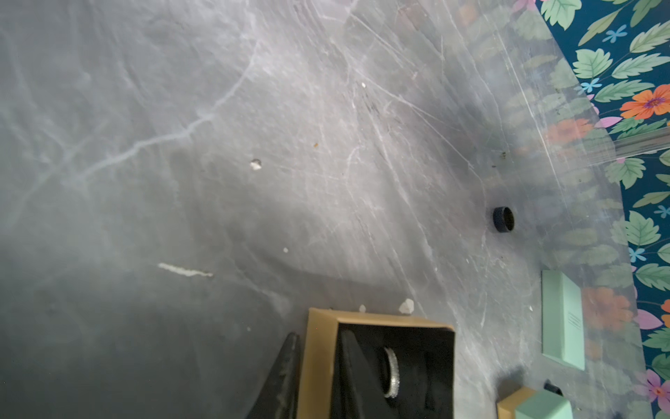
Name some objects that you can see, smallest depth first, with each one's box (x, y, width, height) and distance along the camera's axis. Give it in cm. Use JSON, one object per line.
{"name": "small black object", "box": [493, 207, 21, 26], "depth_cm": 21.3}
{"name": "mint green box", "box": [542, 270, 43, 100], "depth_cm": 21.9}

